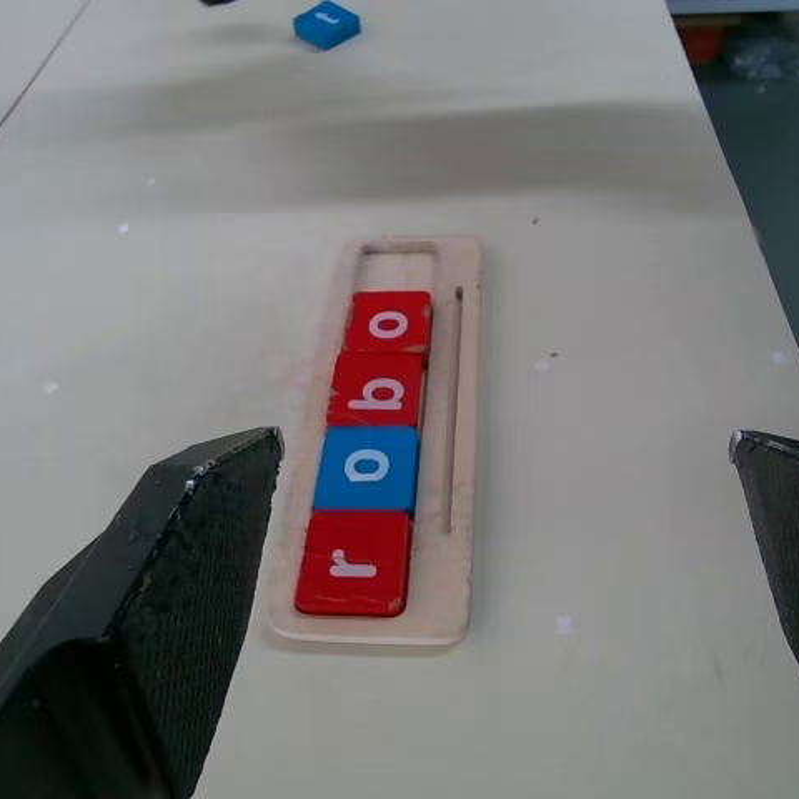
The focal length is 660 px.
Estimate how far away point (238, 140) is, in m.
0.325
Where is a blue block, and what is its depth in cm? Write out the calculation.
Location: (368, 473)
Edge pixels: (320, 466), (416, 469)
Size in the image = √((416 − 320)² + (469 − 466)²) = 96 px
Physical size ≈ 3.1 cm
Depth = focal length × physical size / size in the image = 660 × 3.1 / 96 = 21.3 cm
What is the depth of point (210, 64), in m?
0.368
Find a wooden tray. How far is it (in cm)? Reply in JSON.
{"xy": [441, 267], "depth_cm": 26.7}
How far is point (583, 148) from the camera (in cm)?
31.3
